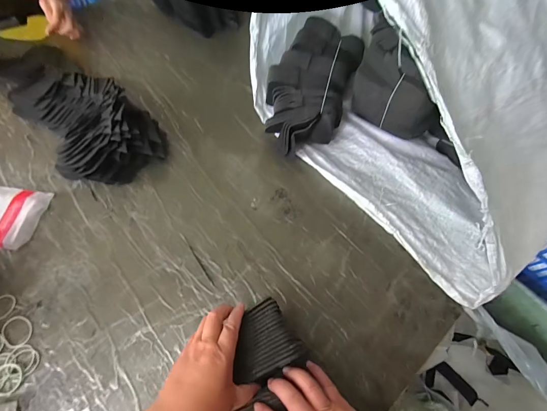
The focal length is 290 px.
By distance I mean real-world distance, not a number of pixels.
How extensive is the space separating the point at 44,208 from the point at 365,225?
628 mm

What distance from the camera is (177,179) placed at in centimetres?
60.5

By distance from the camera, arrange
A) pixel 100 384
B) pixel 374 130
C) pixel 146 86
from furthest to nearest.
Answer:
pixel 146 86 > pixel 374 130 > pixel 100 384

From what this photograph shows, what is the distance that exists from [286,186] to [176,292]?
0.294 metres

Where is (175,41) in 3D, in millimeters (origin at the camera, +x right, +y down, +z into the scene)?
(-272, -453, 793)

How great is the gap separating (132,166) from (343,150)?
0.453 m

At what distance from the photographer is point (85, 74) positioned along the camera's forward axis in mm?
703

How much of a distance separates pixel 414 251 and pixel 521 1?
1.241 feet

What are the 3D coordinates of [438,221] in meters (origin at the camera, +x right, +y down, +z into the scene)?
(0.323, 0.030, 0.561)

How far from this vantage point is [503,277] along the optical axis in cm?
37.0

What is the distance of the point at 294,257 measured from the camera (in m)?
0.536

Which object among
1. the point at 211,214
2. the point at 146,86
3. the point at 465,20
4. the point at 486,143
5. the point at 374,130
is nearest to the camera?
the point at 465,20

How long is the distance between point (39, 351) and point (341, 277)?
0.512 meters

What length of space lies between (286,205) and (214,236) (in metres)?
0.156

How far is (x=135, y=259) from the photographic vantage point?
52.8 centimetres

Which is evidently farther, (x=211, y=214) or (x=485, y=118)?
(x=211, y=214)

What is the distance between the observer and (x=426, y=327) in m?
0.482

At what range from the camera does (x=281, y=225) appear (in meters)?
0.565

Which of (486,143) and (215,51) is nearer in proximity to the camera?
(486,143)

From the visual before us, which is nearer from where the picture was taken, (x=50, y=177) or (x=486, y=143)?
(x=486, y=143)

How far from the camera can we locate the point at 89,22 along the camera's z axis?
0.785 m

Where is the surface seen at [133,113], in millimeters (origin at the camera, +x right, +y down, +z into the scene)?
(-304, -199, 623)

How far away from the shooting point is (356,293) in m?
0.506
